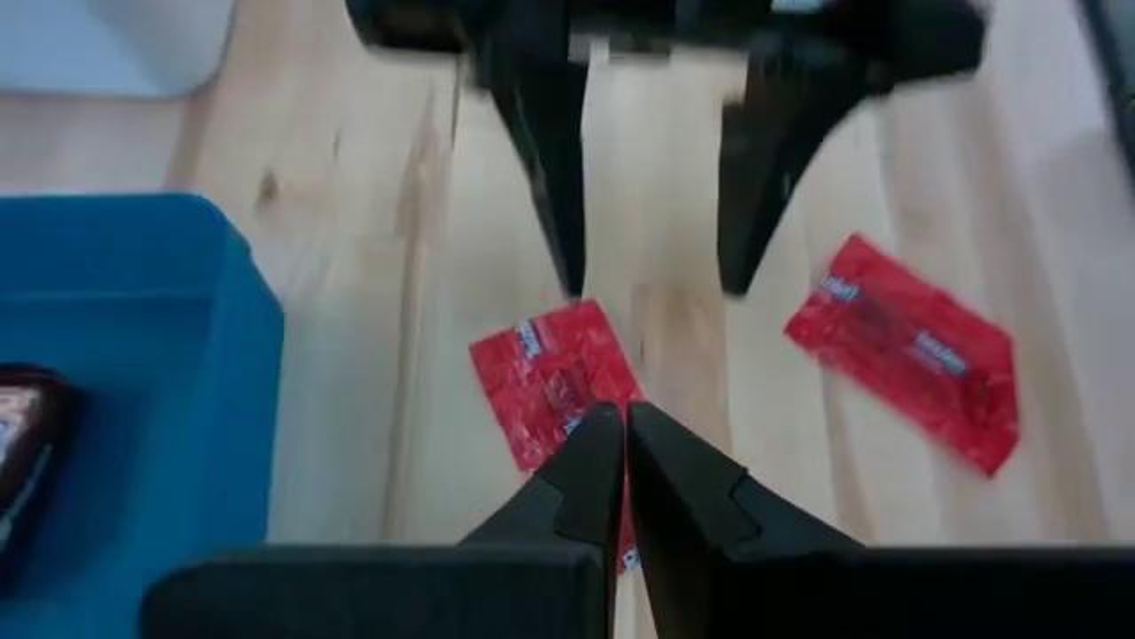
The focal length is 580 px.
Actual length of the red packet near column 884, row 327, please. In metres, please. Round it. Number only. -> 0.10
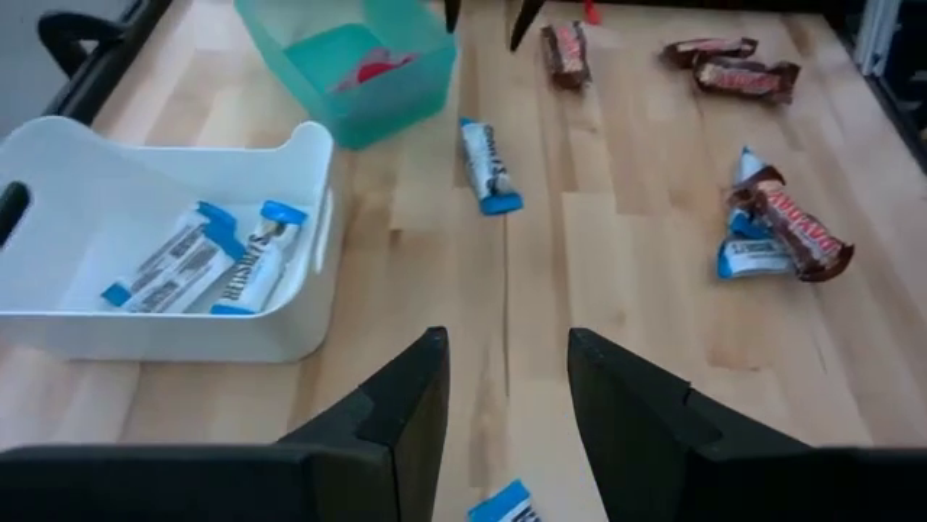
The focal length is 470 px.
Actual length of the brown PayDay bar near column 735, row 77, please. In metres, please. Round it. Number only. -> 0.09
